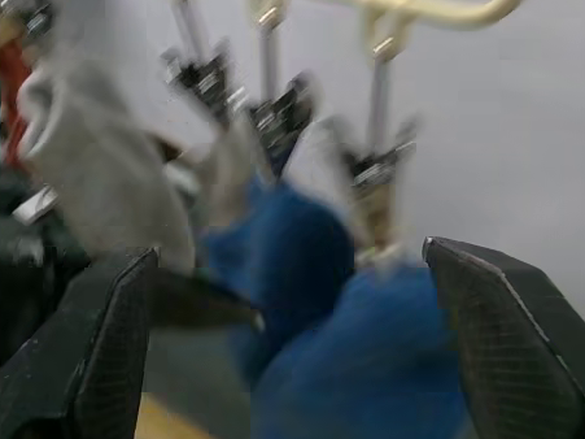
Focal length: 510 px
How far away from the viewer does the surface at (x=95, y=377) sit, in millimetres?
66 mm
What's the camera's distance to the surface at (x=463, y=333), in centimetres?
9.5 cm
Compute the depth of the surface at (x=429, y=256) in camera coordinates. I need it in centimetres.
11.0 cm
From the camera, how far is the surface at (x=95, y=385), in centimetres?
6.6 cm
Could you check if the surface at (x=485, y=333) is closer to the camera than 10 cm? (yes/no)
yes
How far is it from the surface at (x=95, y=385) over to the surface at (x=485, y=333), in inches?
2.4 in
